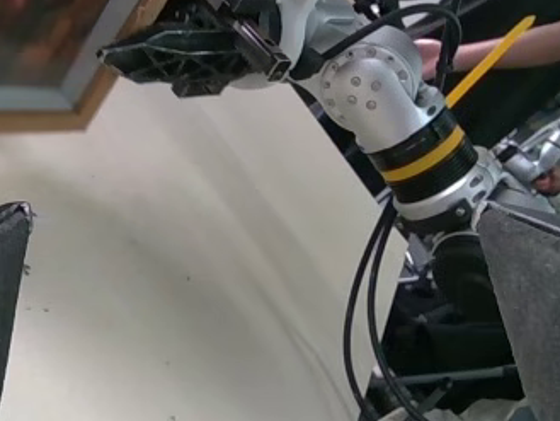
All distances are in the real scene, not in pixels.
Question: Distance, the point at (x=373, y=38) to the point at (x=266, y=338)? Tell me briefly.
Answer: I'd say 0.190 m.

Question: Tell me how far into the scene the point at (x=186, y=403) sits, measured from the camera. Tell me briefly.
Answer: 0.327 m or so.

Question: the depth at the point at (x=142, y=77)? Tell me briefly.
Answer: Maybe 0.325 m.

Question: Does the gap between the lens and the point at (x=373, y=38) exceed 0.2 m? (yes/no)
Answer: yes

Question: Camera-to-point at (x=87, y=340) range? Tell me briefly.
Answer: Roughly 0.297 m.

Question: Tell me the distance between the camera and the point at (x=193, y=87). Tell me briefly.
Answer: The point at (x=193, y=87) sits about 0.347 m away.

